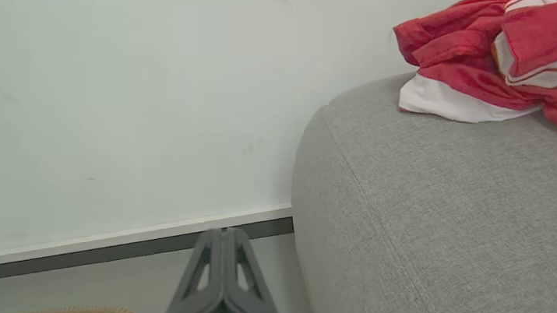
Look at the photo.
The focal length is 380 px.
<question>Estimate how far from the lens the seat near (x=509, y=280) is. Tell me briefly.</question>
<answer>Relative to the camera, the seat near (x=509, y=280) sits at a depth of 21.9 cm.</answer>
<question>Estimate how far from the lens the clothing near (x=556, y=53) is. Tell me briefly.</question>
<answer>Relative to the camera, the clothing near (x=556, y=53) sits at a depth of 28.4 cm.</answer>
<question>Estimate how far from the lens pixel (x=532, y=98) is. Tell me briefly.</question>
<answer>Relative to the camera, pixel (x=532, y=98) sits at a depth of 32.5 cm.</answer>
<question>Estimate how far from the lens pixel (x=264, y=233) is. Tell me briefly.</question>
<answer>Relative to the camera, pixel (x=264, y=233) sits at a depth of 75.4 cm.</answer>
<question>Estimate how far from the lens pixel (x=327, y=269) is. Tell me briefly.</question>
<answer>Relative to the camera, pixel (x=327, y=269) sits at a depth of 34.3 cm.</answer>
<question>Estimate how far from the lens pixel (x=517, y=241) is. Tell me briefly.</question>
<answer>Relative to the camera, pixel (x=517, y=241) sits at a depth of 23.7 cm.</answer>
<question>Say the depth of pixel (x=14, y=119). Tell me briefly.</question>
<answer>The camera sees pixel (x=14, y=119) at a depth of 57.4 cm.</answer>
